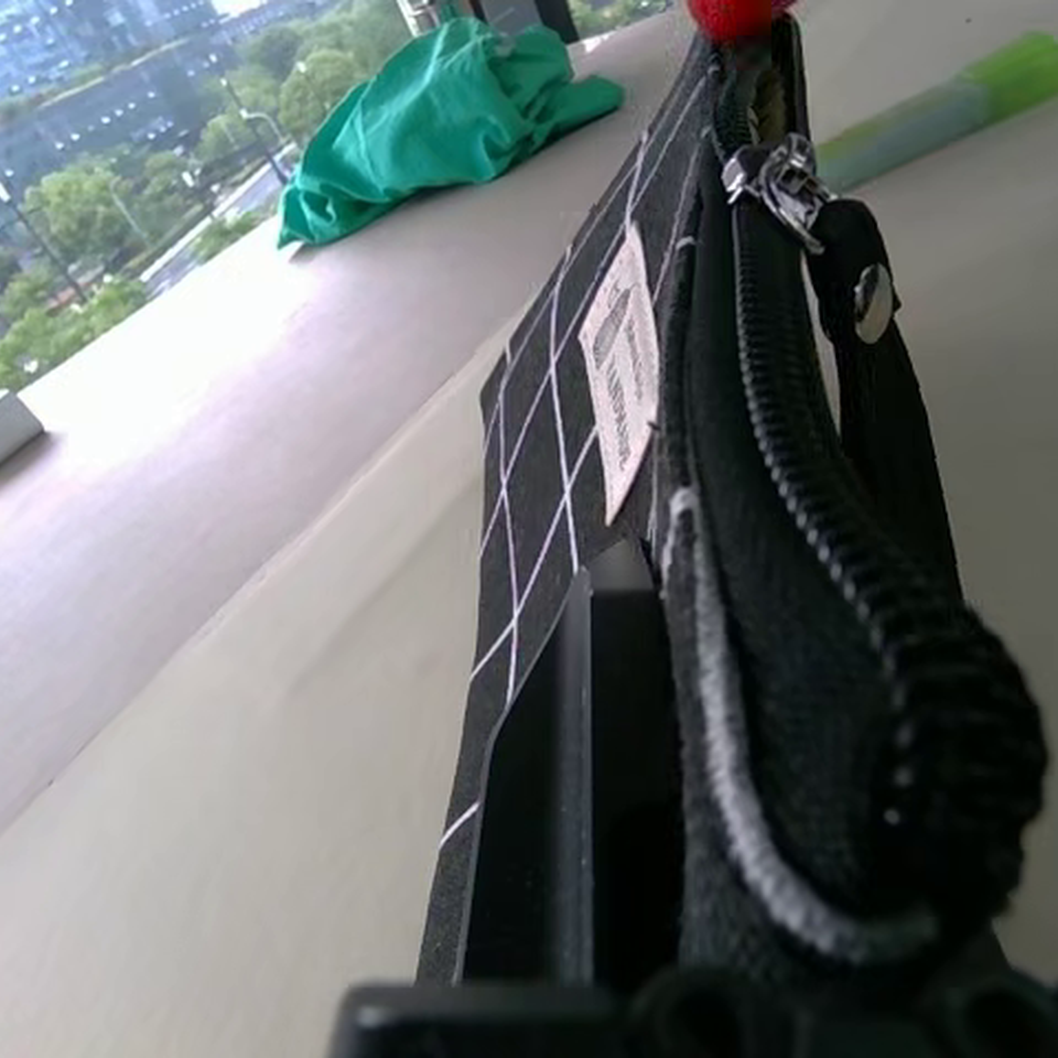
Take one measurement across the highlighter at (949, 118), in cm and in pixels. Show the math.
Real size ≈ 1.9 cm
Endpoints: (935, 89), (960, 140)
Size in the image = √((960 − 935)² + (140 − 89)²) = 57 px
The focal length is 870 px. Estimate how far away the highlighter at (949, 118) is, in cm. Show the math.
Distance = focal length × real size ÷ size in the image = 870 × 1.9 ÷ 57 = 29.0 cm
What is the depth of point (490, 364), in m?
0.279
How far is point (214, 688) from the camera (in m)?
0.206
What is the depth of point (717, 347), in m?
0.091
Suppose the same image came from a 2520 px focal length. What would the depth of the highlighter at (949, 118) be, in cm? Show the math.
Distance = focal length × real size ÷ size in the image = 2520 × 1.9 ÷ 57 = 84.0 cm
